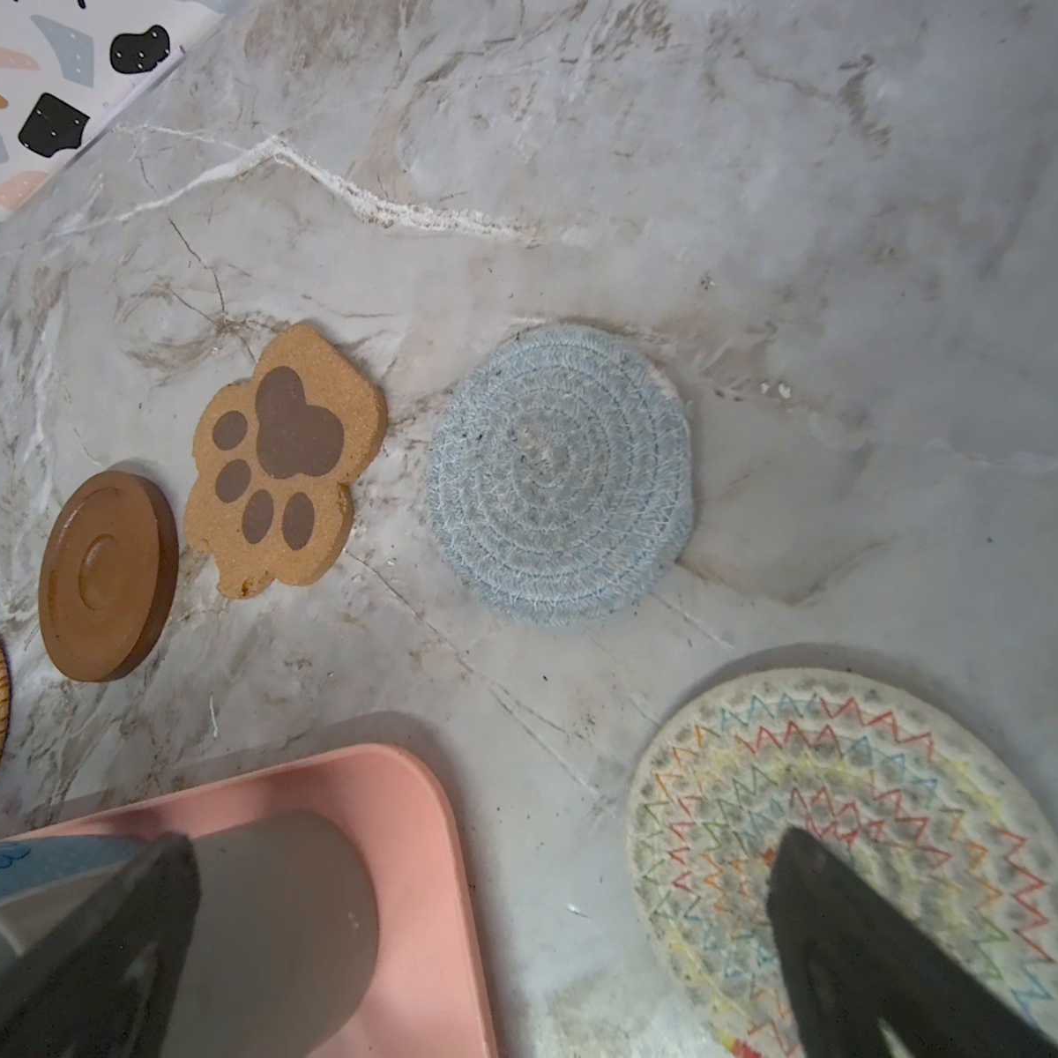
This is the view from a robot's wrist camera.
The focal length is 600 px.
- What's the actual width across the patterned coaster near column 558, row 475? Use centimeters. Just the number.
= 10.1
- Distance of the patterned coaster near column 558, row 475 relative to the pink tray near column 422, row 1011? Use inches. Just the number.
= 7.3
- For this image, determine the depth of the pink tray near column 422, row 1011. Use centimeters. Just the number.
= 21.1
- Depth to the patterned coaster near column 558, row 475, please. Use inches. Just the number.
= 8.7
